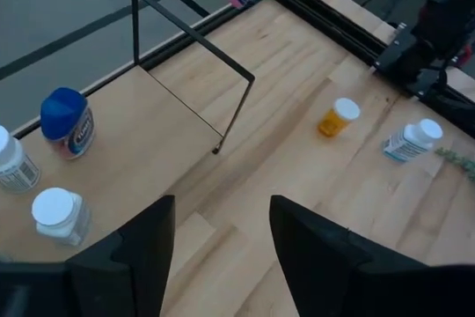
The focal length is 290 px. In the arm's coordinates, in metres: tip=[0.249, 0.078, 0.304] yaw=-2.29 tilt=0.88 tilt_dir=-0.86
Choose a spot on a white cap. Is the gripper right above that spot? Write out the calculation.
White cap: at (54, 203)
Going straight down, the gripper lands at: (167, 291)
Error right in the picture ~ -0.127 m
Error up in the picture ~ 0.067 m
Picture right, in the arm's axes = (cos(yaw), sin(yaw)) = (cos(-2.29), sin(-2.29)) = (-0.659, -0.752)
Picture up, in the arm's axes = (-sin(yaw), cos(yaw)) = (0.752, -0.659)
Move = error right * picture right + error up * picture up = -0.127 * (-0.659, -0.752) + 0.067 * (0.752, -0.659) = (0.134, 0.051) m
Target = tip + move = (0.249, 0.078) + (0.134, 0.051) = (0.383, 0.129) m
Length of the move = sqrt(0.134**2 + 0.051**2) = 0.143 m
Lined up (within 0.02 m)? 0.143 >= 0.02, so no
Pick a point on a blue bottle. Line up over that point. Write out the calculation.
Blue bottle: at (66, 114)
Going straight down, the gripper lands at: (167, 291)
Error right in the picture ~ -0.137 m
Error up in the picture ~ 0.171 m
Picture right, in the arm's axes = (cos(yaw), sin(yaw)) = (cos(-2.29), sin(-2.29)) = (-0.659, -0.752)
Picture up, in the arm's axes = (-sin(yaw), cos(yaw)) = (0.752, -0.659)
Move = error right * picture right + error up * picture up = -0.137 * (-0.659, -0.752) + 0.171 * (0.752, -0.659) = (0.219, -0.010) m
Target = tip + move = (0.249, 0.078) + (0.219, -0.010) = (0.468, 0.068) m
Length of the move = sqrt(0.219**2 + (-0.010)**2) = 0.219 m
Lined up to begin with (within 0.02 m)? 0.219 >= 0.02, so no
